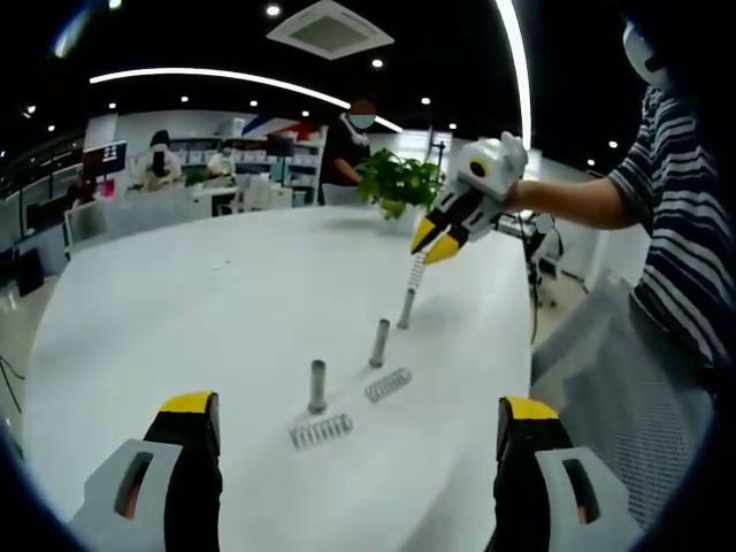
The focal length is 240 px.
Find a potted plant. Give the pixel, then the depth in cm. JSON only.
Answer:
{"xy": [398, 182], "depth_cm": 83.8}

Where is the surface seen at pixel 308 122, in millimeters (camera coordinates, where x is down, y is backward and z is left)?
(-3692, -4573, 1302)

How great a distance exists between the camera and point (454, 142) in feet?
13.459

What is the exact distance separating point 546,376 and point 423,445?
241 millimetres

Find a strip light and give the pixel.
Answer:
(231, 76)

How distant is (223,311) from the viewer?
0.314 metres

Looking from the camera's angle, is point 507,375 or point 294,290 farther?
point 294,290

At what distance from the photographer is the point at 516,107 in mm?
2644

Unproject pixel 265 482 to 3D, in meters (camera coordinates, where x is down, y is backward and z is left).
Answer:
(0.145, -0.123, 0.074)

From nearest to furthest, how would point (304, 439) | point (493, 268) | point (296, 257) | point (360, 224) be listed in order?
point (304, 439), point (296, 257), point (493, 268), point (360, 224)

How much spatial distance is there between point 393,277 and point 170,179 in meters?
2.220

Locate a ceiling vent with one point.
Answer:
[330, 30]

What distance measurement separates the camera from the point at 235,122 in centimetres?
352.9

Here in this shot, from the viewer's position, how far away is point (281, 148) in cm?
323.2

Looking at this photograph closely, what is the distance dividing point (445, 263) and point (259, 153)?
16.137 feet

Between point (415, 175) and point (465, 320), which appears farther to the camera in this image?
point (415, 175)

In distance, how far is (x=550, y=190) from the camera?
0.894ft

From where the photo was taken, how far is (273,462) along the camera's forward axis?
141mm

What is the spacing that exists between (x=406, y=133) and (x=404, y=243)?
16.235 feet

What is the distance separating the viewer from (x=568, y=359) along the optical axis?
24.5cm
